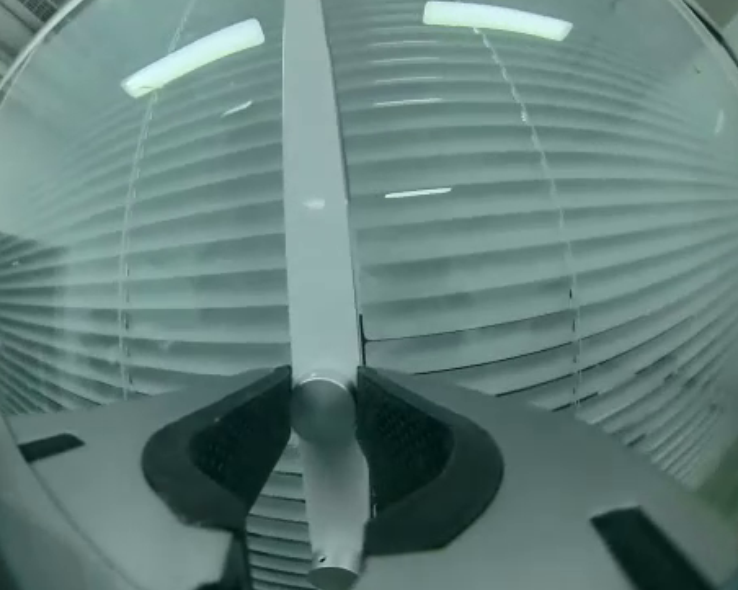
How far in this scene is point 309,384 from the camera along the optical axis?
0.106 meters

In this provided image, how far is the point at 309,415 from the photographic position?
0.107 m

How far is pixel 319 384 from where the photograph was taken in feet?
0.350

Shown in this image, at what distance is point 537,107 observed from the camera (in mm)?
209

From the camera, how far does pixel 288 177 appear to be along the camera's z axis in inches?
4.12

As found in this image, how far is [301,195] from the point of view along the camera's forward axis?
106mm

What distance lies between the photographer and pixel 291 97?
0.103 m
